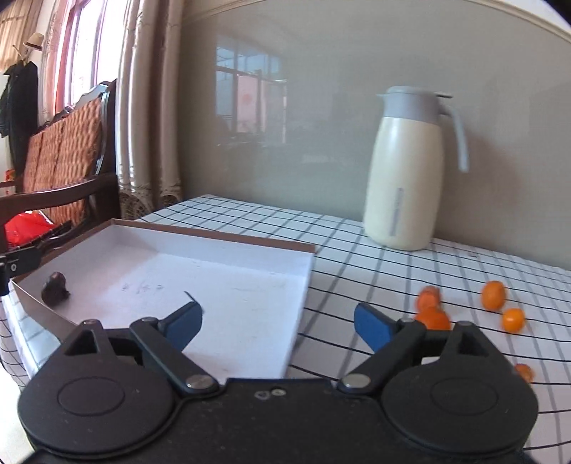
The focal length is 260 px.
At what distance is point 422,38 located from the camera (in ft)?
1.188

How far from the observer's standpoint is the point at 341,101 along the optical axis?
0.498m

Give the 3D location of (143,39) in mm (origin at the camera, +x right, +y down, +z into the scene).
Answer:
(-369, -552, 489)

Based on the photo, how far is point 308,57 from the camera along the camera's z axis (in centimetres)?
48.7

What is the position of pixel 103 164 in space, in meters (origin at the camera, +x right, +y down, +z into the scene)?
(-0.566, -0.253, 0.692)

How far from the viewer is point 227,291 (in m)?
0.305

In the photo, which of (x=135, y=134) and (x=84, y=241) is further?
(x=135, y=134)

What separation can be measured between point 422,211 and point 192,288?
0.364m

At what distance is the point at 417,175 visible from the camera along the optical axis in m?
0.369

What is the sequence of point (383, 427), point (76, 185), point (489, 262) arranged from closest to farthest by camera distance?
point (383, 427) → point (489, 262) → point (76, 185)

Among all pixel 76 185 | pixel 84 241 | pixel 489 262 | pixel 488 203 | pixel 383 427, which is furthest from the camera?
pixel 76 185

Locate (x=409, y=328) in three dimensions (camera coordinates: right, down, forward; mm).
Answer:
(46, 31, 83)

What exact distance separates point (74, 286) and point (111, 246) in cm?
11.4

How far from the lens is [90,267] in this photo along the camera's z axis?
32.1cm

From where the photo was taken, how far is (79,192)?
60.2 cm

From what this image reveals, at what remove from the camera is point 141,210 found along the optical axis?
0.675m

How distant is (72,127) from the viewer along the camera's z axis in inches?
30.56

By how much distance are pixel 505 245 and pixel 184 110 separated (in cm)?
90.1

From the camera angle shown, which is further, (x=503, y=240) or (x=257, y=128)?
(x=257, y=128)

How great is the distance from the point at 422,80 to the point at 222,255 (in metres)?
0.502

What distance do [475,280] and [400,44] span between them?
0.474 meters

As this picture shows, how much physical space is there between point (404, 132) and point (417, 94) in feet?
0.227

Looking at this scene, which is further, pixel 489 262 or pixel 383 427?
pixel 489 262
